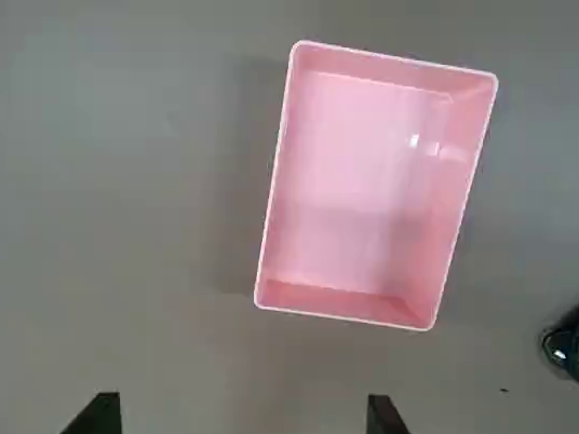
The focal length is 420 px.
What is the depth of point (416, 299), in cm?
61.2
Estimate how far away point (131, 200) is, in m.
0.608
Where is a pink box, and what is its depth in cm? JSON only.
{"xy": [371, 184], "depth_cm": 60.3}
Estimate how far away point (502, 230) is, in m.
0.621
